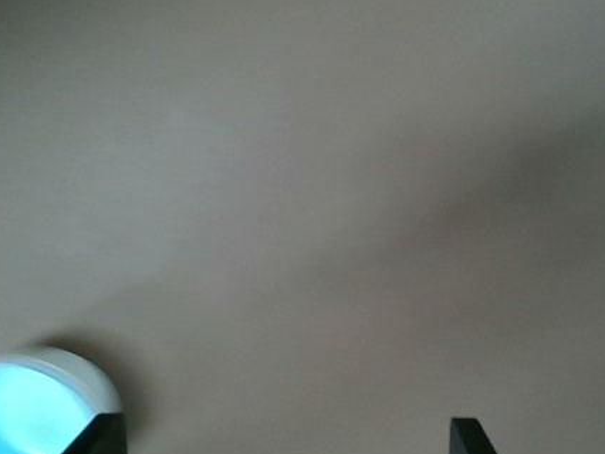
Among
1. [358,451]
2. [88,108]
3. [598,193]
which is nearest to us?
[598,193]

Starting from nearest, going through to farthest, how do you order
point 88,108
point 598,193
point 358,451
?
point 598,193
point 88,108
point 358,451

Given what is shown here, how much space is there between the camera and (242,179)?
1.386 feet

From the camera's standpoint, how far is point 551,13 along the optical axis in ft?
1.239

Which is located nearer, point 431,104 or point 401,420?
point 431,104

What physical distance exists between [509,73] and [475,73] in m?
0.024

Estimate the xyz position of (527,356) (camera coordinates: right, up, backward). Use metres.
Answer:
(0.177, -0.102, -0.422)

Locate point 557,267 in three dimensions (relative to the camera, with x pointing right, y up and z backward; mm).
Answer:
(194, -31, -407)

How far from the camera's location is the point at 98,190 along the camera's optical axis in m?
0.433

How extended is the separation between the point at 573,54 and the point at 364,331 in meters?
0.256

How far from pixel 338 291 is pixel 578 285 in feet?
0.602

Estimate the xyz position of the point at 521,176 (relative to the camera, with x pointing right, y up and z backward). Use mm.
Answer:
(162, 37, -399)

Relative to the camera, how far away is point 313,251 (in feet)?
1.398

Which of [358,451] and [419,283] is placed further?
[358,451]

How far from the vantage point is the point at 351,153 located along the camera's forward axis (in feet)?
1.346

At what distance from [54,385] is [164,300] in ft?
0.349

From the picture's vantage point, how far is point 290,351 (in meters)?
0.442

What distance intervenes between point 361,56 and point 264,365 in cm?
25.2

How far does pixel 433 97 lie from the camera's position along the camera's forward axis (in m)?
0.397

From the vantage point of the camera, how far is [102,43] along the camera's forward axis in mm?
414

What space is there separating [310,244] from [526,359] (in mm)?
192

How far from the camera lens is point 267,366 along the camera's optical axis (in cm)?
44.6
